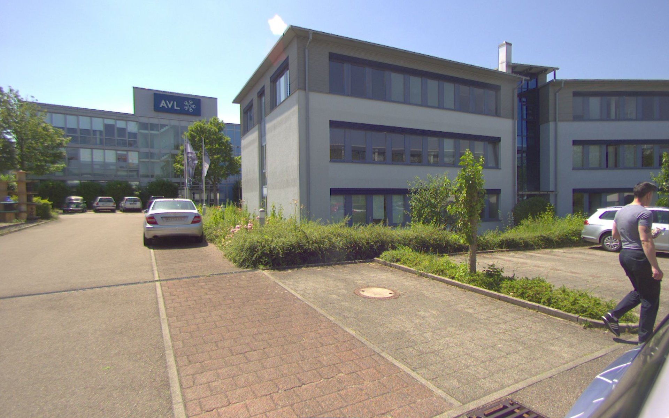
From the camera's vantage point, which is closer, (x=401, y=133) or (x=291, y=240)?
(x=291, y=240)

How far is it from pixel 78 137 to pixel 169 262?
4146 centimetres

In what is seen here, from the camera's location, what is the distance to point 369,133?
17910 millimetres

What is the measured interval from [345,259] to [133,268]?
4.59 m

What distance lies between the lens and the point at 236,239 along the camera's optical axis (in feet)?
26.1

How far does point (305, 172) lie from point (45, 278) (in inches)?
437

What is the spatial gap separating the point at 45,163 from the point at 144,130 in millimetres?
12887

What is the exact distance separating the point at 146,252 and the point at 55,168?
1276 inches

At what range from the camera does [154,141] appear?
4591cm

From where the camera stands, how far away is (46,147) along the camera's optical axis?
30714mm

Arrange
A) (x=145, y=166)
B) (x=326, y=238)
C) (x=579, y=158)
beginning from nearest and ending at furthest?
1. (x=326, y=238)
2. (x=579, y=158)
3. (x=145, y=166)

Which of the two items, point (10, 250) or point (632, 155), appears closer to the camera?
point (10, 250)

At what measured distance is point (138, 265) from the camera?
24.4 feet

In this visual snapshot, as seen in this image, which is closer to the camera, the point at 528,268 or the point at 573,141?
the point at 528,268

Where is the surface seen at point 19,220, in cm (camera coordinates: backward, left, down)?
(-1841, 1651, 79)

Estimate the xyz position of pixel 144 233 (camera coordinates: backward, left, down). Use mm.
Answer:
(-10648, 5704, 858)

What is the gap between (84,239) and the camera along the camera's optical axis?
12.2 m

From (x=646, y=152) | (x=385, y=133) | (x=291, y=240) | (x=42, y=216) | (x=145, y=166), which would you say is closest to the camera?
(x=291, y=240)

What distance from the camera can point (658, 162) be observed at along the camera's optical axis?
23.8 metres

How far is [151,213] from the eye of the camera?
1035cm

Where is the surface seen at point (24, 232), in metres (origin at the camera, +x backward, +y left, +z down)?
(-15.05, 13.31, 1.13)

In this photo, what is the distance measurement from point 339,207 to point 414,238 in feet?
26.9

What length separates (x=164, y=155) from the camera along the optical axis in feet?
148
